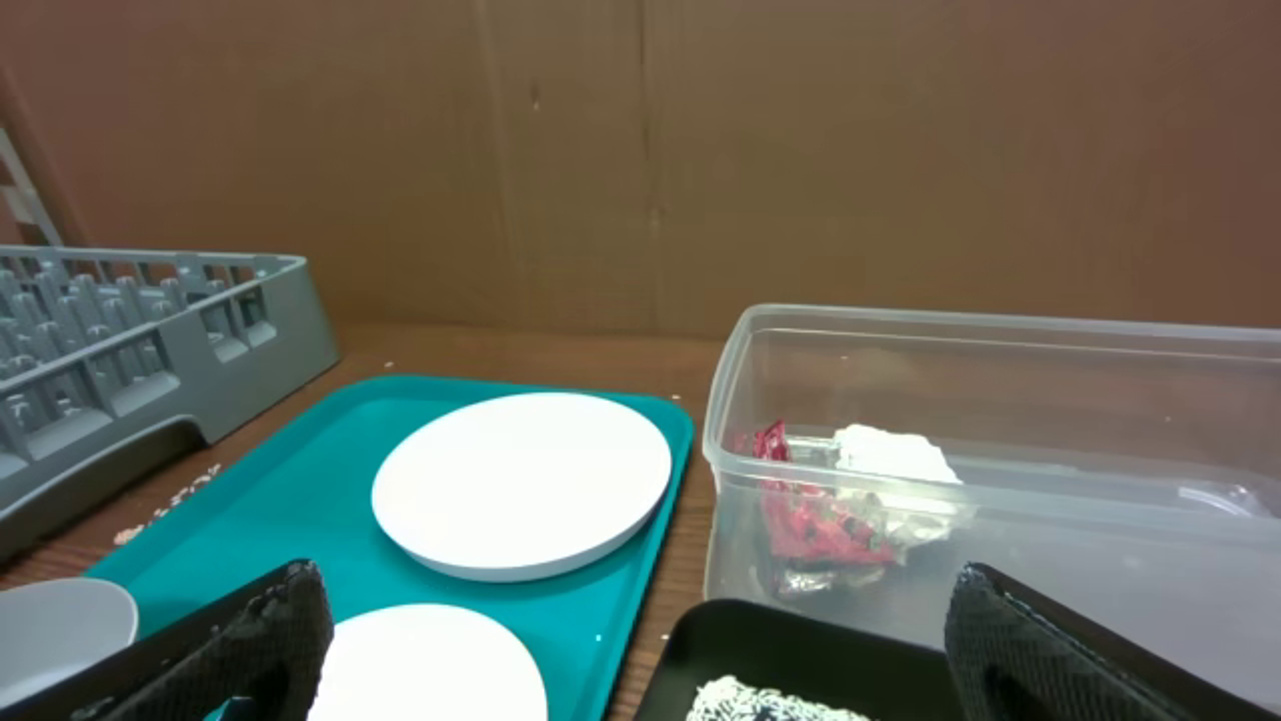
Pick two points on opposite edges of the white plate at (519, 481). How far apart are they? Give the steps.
True span ≈ 17.9 cm
Edge pixels: (373, 487), (665, 487)
Span in the image = 665 - 373 = 292 px
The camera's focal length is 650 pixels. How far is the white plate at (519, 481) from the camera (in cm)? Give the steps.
Depth = focal length · true span / span in the image = 650 · 17.9 / 292 = 39.8 cm
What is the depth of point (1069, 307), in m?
0.538
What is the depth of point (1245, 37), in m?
0.433
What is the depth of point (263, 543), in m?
0.388
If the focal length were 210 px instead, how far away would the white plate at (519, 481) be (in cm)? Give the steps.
Depth = focal length · true span / span in the image = 210 · 17.9 / 292 = 12.9 cm
